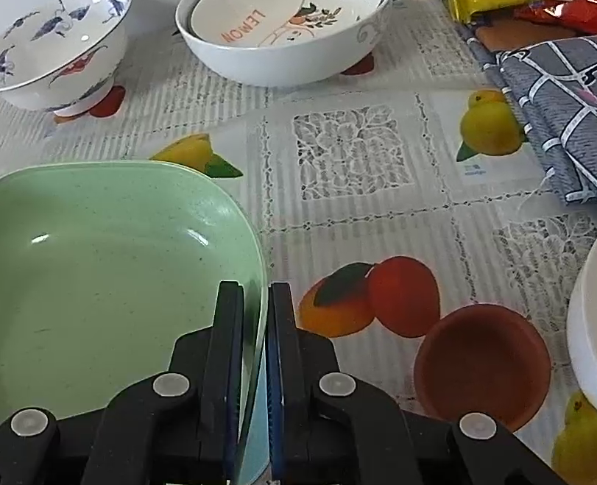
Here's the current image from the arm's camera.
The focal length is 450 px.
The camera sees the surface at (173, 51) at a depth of 17.4 inches.
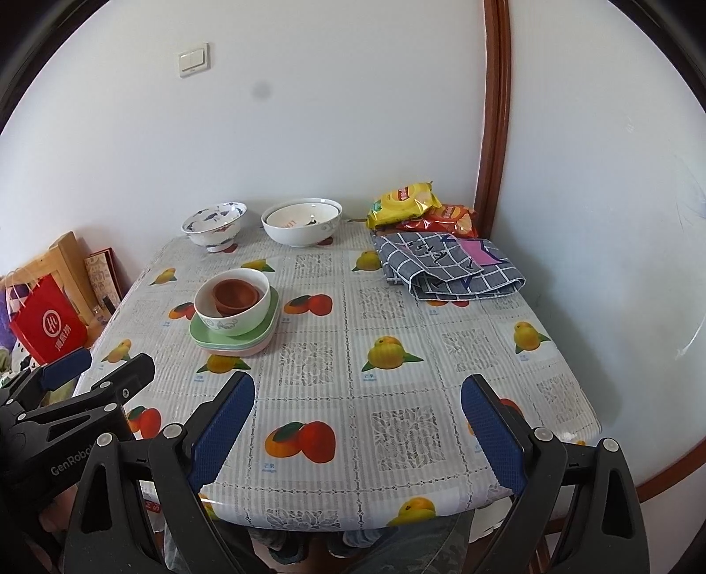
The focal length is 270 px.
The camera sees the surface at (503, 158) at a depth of 24.3 inches.
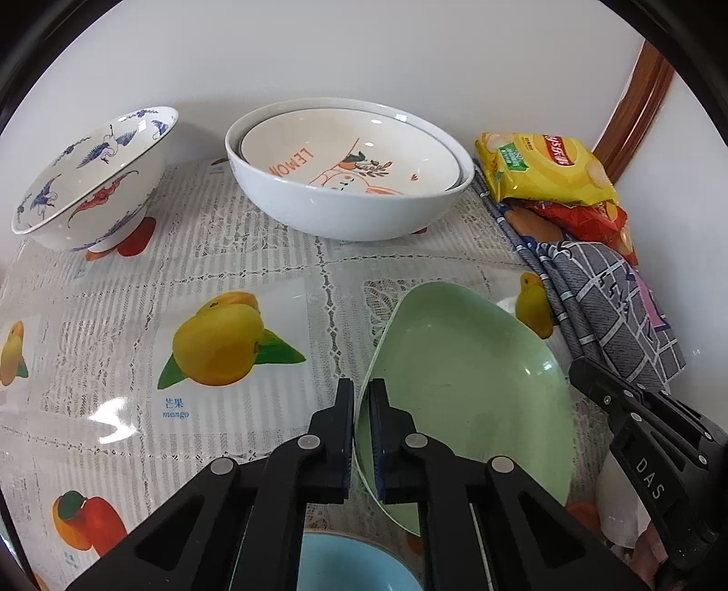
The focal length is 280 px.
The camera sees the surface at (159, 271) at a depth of 6.6 inches.
